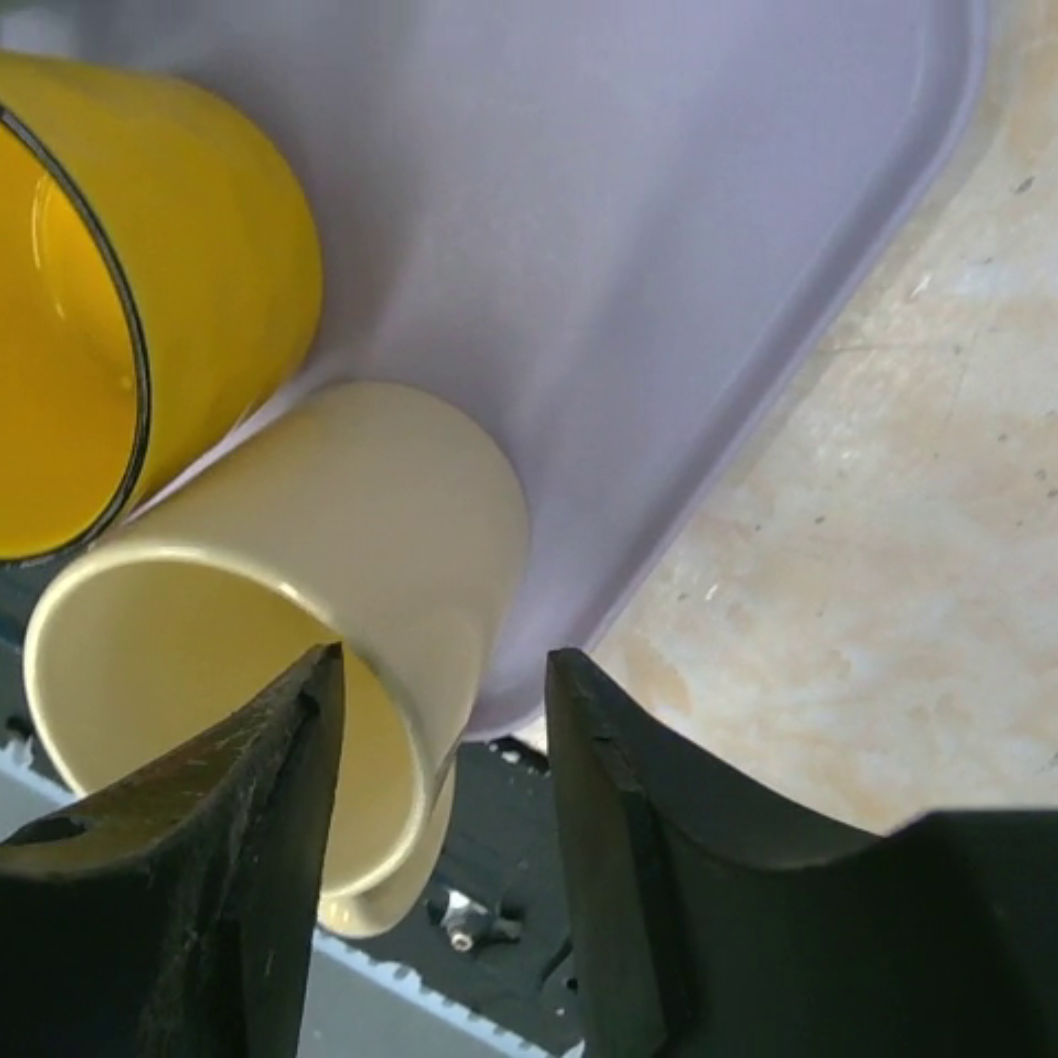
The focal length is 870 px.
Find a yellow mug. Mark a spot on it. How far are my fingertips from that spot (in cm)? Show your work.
Where the fingertips would meet: pixel (445, 653), depth: about 14.9 cm
Yellow mug: pixel (42, 265), depth: about 20.8 cm
Forward = object depth - fingertip depth = 20.8 - 14.9 = 5.9 cm
Right of the fingertips: about -9.9 cm
Down from the fingertips: about -8.6 cm
Distance = sqrt(forward^2 + right^2 + down^2) = sqrt(5.9^2 + (-9.9)^2 + (-8.6)^2) = 14.4 cm
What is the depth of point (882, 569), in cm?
21.3
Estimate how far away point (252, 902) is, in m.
0.076
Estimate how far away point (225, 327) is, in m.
0.160
